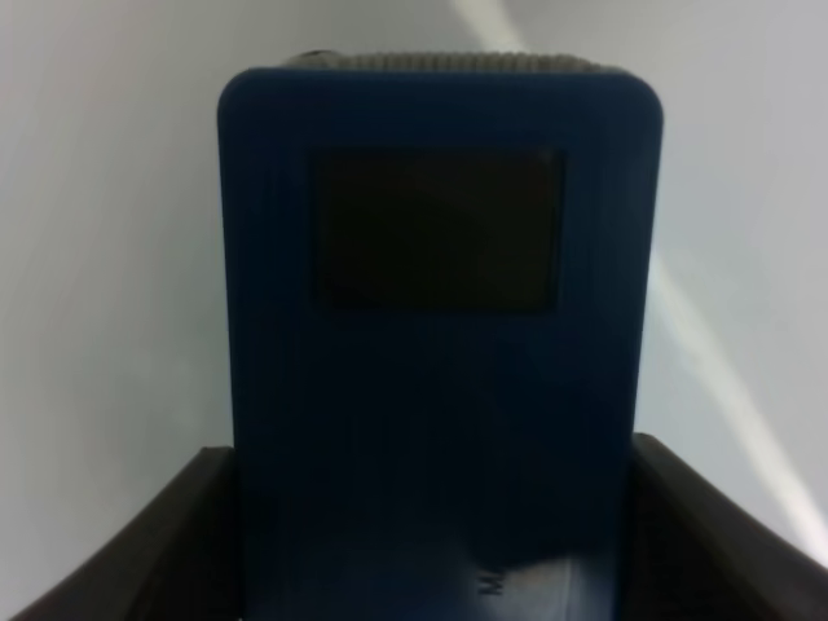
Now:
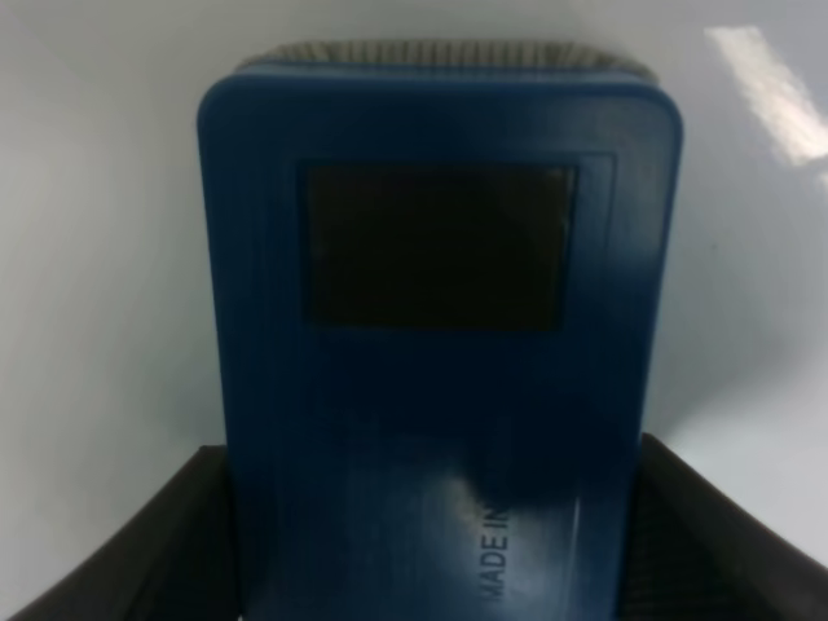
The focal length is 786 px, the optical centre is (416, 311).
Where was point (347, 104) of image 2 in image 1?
moved
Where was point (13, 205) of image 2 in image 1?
hidden
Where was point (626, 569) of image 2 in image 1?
on the gripper
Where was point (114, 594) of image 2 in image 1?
on the gripper
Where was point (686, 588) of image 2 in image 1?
on the gripper
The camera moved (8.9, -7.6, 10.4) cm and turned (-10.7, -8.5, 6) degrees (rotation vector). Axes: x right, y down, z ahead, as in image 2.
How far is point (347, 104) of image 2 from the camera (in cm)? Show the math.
Same point in image 1: it moved, so can't triangulate
Estimated depth ≈ 9.0 cm
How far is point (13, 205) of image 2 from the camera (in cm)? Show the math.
Same point in image 1: hidden, so can't triangulate
Estimated depth ≈ 12.3 cm
